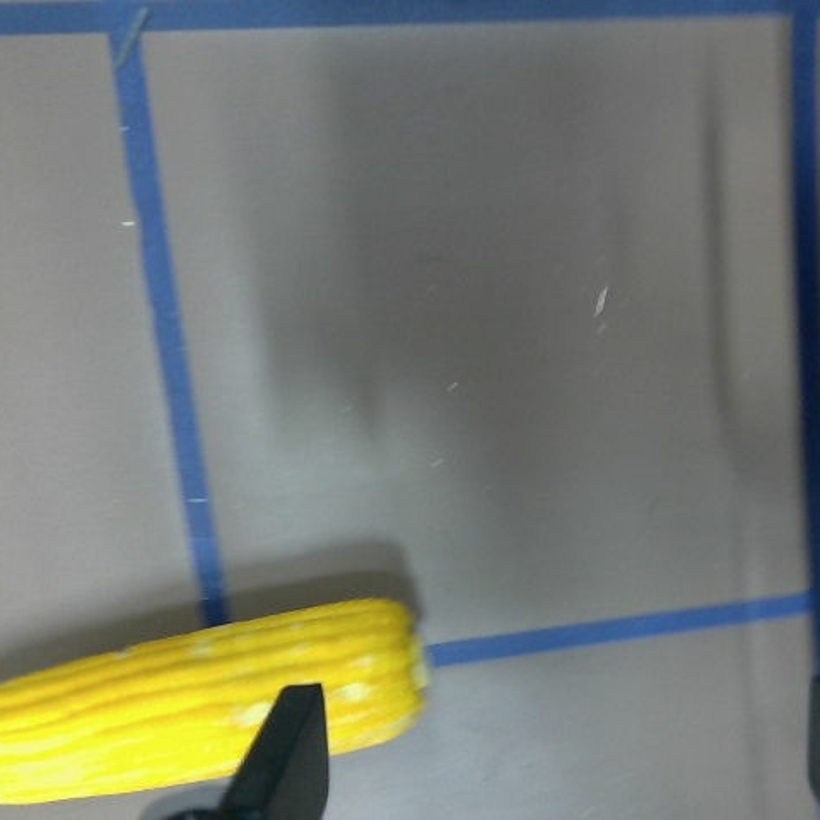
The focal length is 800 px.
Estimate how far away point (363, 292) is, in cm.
29.0
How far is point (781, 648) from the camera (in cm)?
34.7
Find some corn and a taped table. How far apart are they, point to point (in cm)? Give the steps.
Corn: pixel (173, 720), depth ≈ 24.7 cm
Taped table: pixel (547, 342), depth ≈ 30.4 cm
Gap across the image ≈ 17.0 cm
Depth gap = 30.4 - 24.7 = 5.7 cm
Distance = sqrt(gap across the image^2 + depth gap^2) = sqrt(17.0^2 + 5.7^2) = 17.9 cm
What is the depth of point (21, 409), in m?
0.272
